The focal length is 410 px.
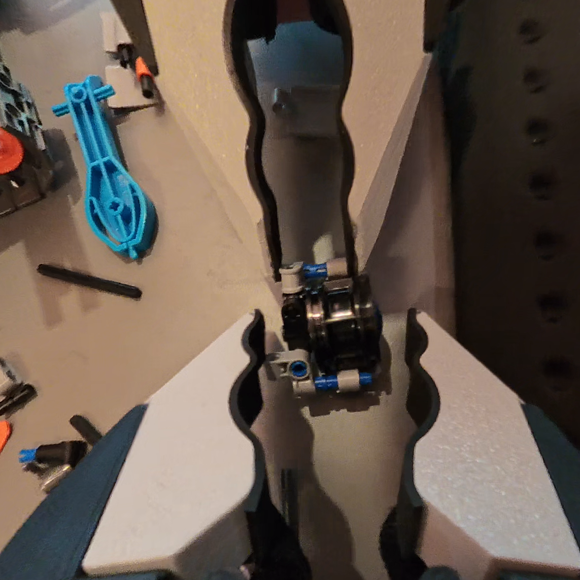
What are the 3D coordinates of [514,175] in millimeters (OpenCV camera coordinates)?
(79, -38, 142)

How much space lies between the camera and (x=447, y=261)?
0.520ft

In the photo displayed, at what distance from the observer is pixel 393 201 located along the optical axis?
17.3 cm

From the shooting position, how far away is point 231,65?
0.119m

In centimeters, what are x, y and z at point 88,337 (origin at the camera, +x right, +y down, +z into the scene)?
(-8.2, 2.2, 17.9)

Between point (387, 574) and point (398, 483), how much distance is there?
0.030 metres

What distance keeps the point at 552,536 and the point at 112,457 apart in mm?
79

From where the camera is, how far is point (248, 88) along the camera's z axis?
127 mm

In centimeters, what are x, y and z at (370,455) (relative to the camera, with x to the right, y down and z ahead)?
(2.9, 6.1, 13.7)

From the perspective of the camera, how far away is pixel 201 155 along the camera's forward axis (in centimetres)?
13.0

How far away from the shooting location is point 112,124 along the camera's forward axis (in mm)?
217

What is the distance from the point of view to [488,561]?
0.052 meters

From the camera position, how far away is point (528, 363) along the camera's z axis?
0.388 feet

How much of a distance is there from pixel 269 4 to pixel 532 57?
0.096m

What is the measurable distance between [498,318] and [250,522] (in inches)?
3.99

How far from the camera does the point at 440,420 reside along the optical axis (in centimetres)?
8.0
